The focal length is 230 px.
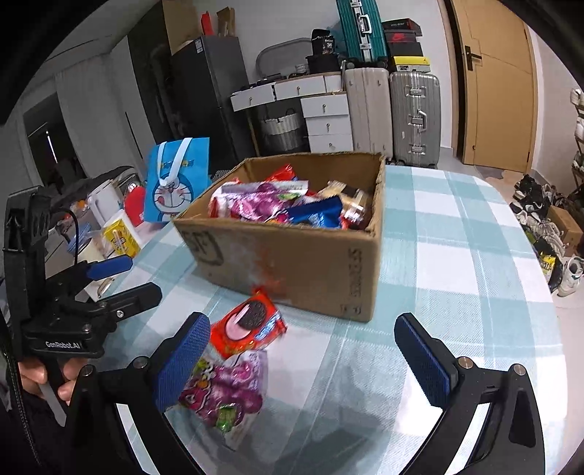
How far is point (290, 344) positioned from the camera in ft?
0.69

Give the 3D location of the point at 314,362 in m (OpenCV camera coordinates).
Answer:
(0.011, 0.103, 0.194)

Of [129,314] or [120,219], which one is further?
[120,219]

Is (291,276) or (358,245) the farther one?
(291,276)

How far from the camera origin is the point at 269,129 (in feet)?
7.15

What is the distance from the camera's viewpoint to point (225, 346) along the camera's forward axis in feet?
0.67

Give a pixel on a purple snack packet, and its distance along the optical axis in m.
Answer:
(223,391), 0.153 m

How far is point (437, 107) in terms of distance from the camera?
4.648 feet

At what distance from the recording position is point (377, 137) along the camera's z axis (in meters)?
1.84

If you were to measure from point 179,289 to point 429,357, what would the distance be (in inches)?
12.91

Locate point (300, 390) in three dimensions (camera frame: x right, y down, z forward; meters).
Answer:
(-0.002, 0.122, 0.174)

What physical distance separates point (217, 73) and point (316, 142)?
61.23 inches

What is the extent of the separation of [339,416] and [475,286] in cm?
21.3

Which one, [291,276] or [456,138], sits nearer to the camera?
[291,276]

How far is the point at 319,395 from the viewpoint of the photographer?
16.8 centimetres

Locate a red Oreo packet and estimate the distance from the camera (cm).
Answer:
(248, 325), 20.3 cm

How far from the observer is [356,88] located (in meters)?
1.57

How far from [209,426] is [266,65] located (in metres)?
3.29

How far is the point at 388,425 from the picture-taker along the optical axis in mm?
133
